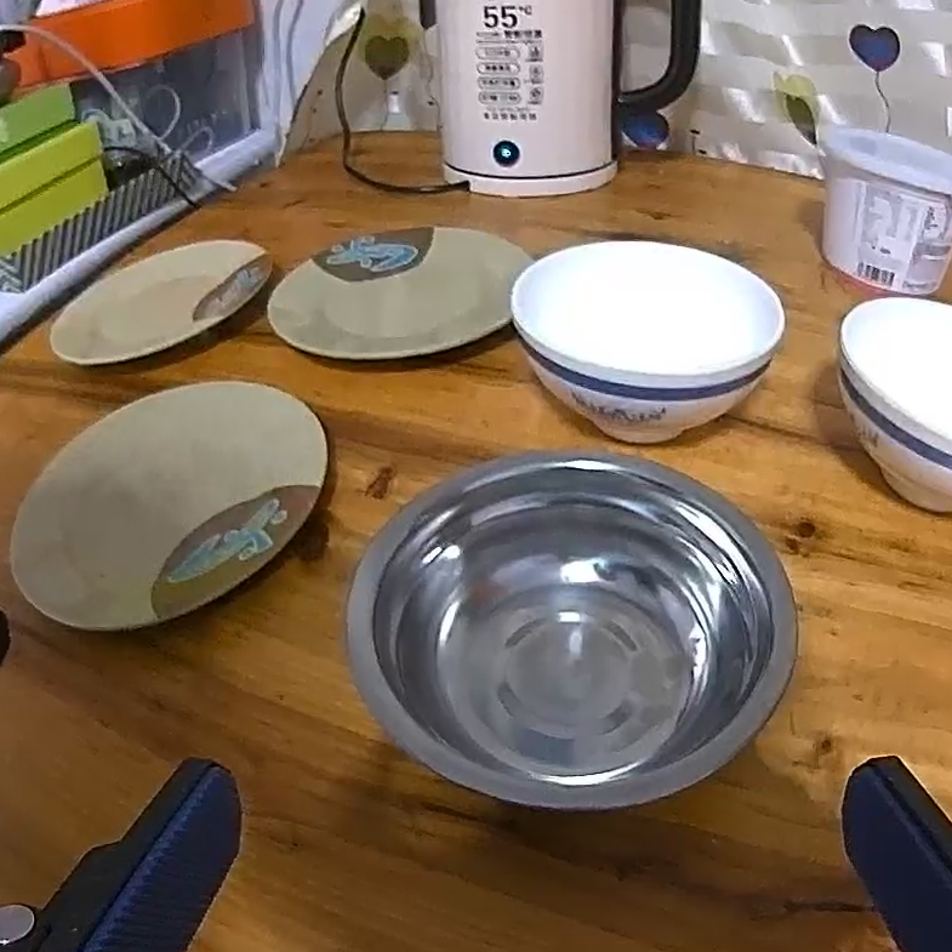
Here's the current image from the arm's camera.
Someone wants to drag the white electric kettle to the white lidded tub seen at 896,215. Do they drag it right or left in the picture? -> Right
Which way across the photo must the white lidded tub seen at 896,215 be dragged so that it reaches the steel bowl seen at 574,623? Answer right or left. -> Left
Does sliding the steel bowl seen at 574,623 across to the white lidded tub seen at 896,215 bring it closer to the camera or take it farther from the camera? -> Farther
